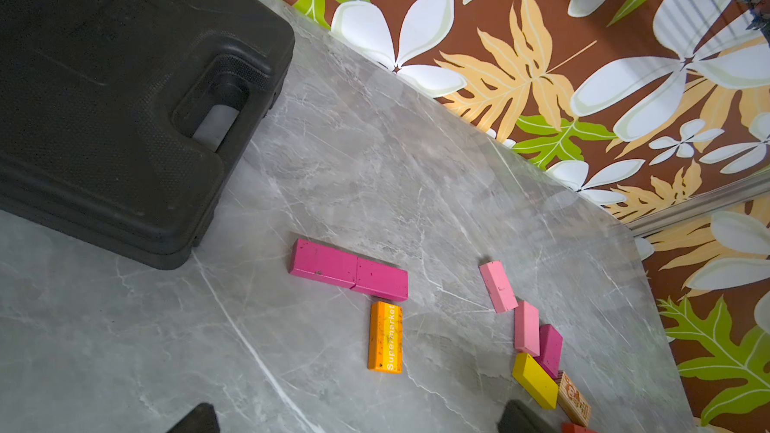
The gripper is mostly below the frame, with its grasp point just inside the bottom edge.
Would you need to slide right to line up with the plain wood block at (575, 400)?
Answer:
Yes.
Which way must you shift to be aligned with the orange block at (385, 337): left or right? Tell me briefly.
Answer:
The orange block at (385, 337) lies to the gripper's right.
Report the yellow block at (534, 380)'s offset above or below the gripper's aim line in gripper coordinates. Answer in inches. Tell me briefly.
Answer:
The gripper should go 7.5 inches down.
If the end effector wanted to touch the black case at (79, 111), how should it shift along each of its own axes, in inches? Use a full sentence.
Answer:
Move the gripper 6.1 inches left, 3.2 inches up and 4.5 inches forward.
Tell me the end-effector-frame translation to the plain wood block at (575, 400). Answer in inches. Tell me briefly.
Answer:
It's 10.8 inches right, 9.0 inches down and 7.4 inches forward.
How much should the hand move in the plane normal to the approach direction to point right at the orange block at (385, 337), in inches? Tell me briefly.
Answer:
Go 1.0 inches right and 3.7 inches down.
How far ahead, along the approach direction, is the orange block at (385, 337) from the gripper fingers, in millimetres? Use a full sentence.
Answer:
In the pointing direction, the distance still to close between the jaws and the orange block at (385, 337) is 143 millimetres.
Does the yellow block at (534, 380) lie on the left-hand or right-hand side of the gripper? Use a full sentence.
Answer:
Relative to the gripper, the yellow block at (534, 380) is on the right.
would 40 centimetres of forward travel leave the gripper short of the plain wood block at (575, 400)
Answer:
No.
